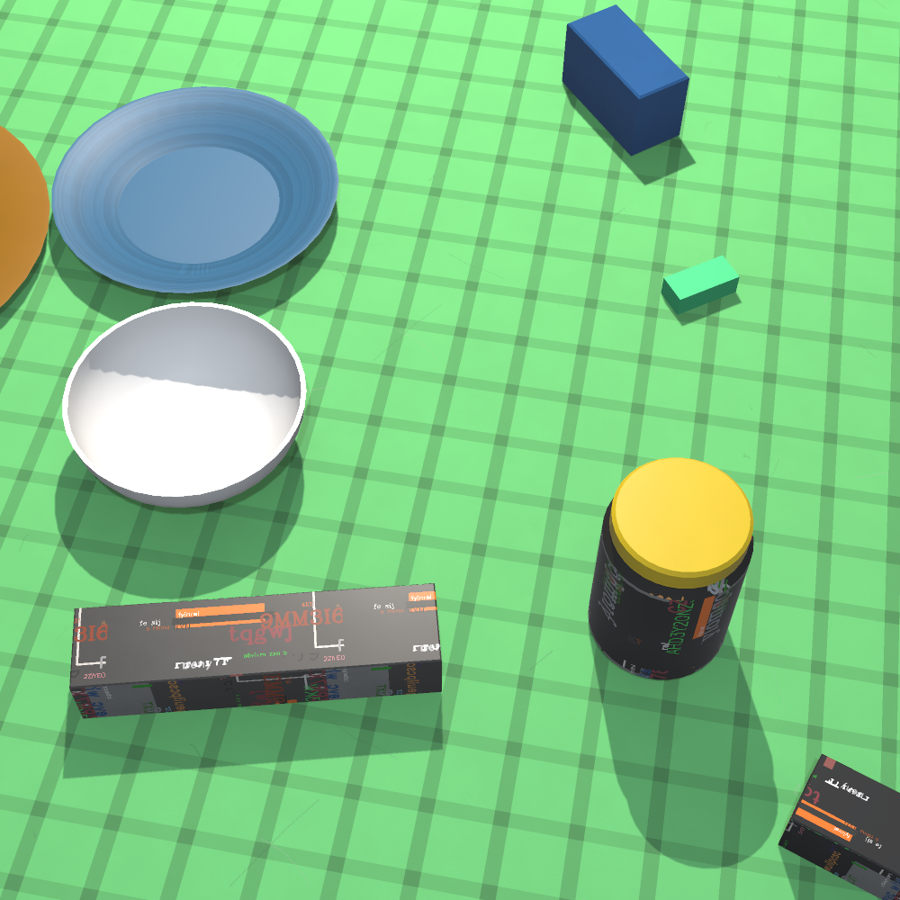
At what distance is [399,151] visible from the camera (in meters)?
1.075

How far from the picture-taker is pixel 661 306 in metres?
0.995

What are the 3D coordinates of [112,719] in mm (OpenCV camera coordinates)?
(-184, 147, 825)

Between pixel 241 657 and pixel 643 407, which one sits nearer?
pixel 241 657

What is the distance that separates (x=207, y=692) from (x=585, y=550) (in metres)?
0.234

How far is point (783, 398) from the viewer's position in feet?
3.126

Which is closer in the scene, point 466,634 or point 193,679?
point 193,679

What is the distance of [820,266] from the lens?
1.016 meters

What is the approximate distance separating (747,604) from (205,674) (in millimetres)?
309

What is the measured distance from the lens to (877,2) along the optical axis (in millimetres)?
1171

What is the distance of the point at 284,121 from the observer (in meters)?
1.065

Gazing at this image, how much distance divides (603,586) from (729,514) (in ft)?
0.261

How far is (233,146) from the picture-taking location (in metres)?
1.069

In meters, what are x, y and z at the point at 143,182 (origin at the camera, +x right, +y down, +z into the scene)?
(-0.213, -0.186, 1.051)

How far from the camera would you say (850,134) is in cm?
108.8

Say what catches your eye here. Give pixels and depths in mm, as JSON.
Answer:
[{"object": "block", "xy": [624, 79], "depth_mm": 1038}, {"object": "bowl", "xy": [184, 403], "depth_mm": 942}]

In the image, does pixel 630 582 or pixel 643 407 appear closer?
pixel 630 582

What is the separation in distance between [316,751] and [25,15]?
0.651 metres
